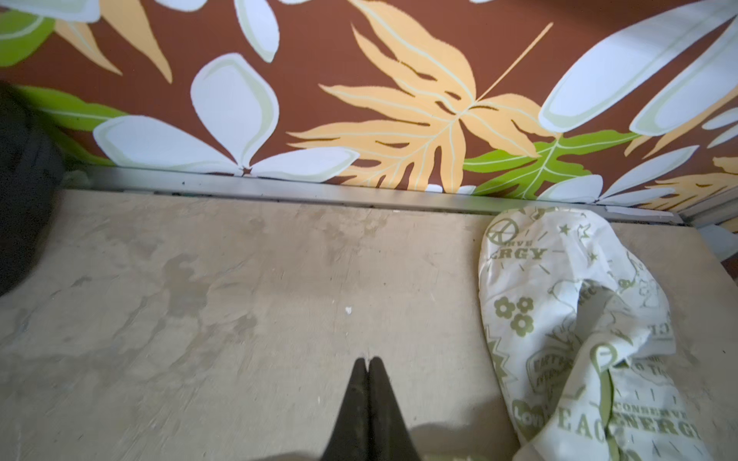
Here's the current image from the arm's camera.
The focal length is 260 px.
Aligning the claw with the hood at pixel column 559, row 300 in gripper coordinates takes 15.5 cm right and 5.5 cm down.
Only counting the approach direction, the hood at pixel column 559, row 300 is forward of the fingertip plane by 9.8 cm.
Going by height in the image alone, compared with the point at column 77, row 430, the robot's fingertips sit higher.
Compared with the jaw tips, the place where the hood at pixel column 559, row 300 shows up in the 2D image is higher.
